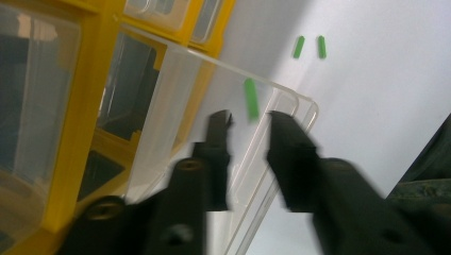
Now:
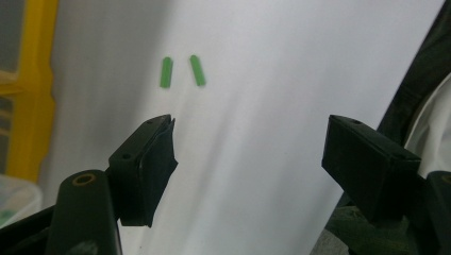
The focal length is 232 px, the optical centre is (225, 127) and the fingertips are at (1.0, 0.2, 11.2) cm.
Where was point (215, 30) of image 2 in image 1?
[339, 18]
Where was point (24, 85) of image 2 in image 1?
[209, 47]
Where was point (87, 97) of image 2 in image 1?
[239, 60]
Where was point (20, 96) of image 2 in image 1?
[205, 54]
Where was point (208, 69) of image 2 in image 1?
[329, 46]
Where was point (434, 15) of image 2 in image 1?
out of view
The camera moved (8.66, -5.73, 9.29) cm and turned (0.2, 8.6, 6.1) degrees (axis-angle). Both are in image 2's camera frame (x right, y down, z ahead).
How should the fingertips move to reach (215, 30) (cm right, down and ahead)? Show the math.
In image 1: (339, 18)
Lens distortion: small
With the camera's turn undone = (339, 18) rotated by (-0.2, -8.6, -6.1) degrees = (287, 16)
Disparity in x = 287 - 215 = 72 px
Pixels from centre = 287 - 225 = 62 px
Depth = (focal length * move right - pixels from centre * move ahead) / disparity = (232 * 8.66 - 62 * 9.29) / 72 = (2009.12 - 575.98) / 72 = 1433.14 / 72 = 19.9 cm
Right of the camera = (x - centre x) * depth / focal length = (215 - 225) * 19.9 / 232 = -0.9 cm
Down from the camera = (y - centre y) * depth / focal length = (30 - 127) * 19.9 / 232 = -8.3 cm
From the fingertips = (right, down, depth) - fingertips = (-0.9, -8.3, 19.9) - (1.0, 0.2, 11.2) = (-1.9, -8.5, 8.7) cm
Would closing now pinch that exact spot? no
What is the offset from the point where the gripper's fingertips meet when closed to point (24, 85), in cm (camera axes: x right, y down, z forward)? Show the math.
In image 1: (209, 47)
Lens distortion: small
With the camera's turn undone = (209, 47) rotated by (-0.2, -8.6, -6.1) degrees = (165, 50)
Disparity in x = 165 - 24 = 141 px
Pixels from centre = 165 - 225 = -60 px
Depth = (focal length * move right - pixels from centre * move ahead) / disparity = (232 * 8.66 - (-60) * 9.29) / 141 = (2009.12 - (-557.4)) / 141 = 2566.52 / 141 = 18.2 cm
Right of the camera ~ -15.9 cm
Down from the camera ~ -3.4 cm
From the fingertips = (right, down, depth) - fingertips = (-15.9, -3.4, 18.2) - (1.0, 0.2, 11.2) = (-16.9, -3.6, 7.0) cm
Would closing now pinch that exact spot? no
